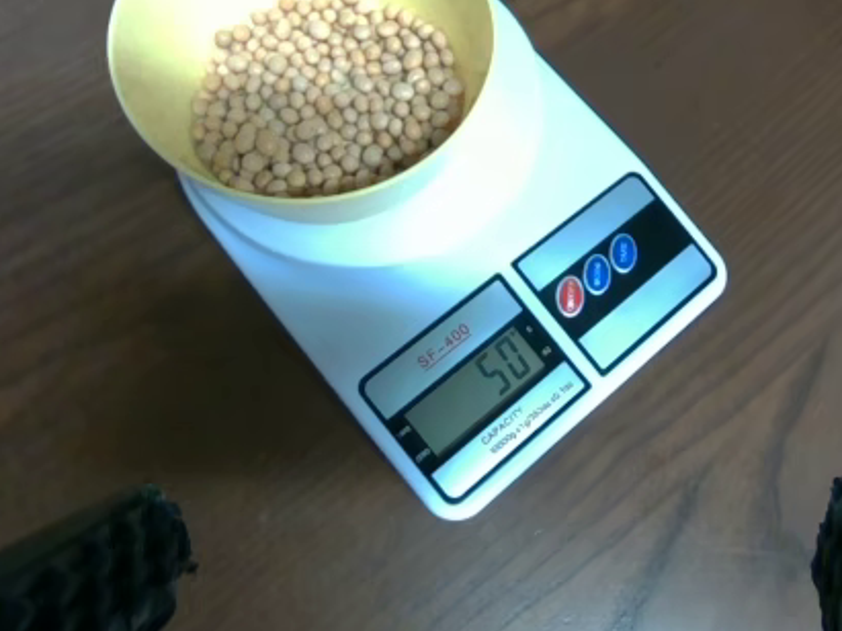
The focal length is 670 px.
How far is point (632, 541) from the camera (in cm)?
24.8
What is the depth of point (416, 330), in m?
0.243
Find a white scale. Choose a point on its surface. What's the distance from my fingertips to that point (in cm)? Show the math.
Where the fingertips would meet: at (502, 531), depth ~ 9.5 cm
White scale: at (476, 306), depth ~ 25.0 cm
Forward = object depth - fingertip depth = 25.0 - 9.5 = 15.5 cm
Right of the fingertips ~ -1.1 cm
Down from the fingertips ~ -3.0 cm
Straight-line distance = sqrt(forward**2 + right**2 + down**2) = sqrt(15.5**2 + (-1.1)**2 + (-3.0)**2) = 15.8 cm
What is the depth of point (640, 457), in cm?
25.8
